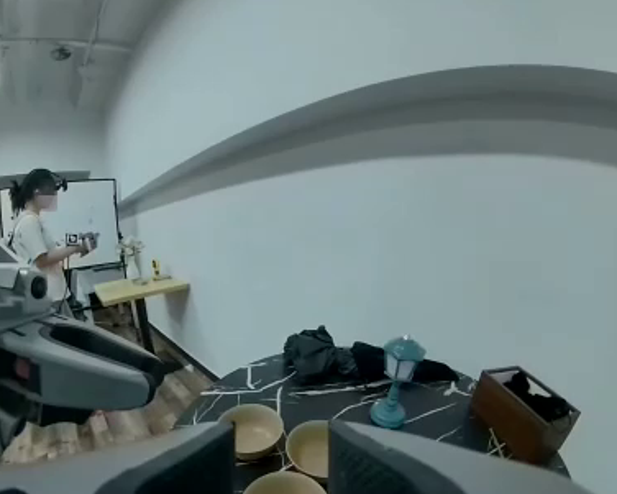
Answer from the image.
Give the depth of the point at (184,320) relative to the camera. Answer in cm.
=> About 173.6 cm from the camera.
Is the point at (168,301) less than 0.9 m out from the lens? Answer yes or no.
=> No.
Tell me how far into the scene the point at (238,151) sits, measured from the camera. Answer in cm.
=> I'd say 118.6 cm.
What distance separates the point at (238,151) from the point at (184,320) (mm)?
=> I get 1339 mm.
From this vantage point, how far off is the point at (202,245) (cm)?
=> It's roughly 146.2 cm from the lens.
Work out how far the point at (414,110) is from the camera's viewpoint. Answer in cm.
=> Somewhere near 70.7 cm.
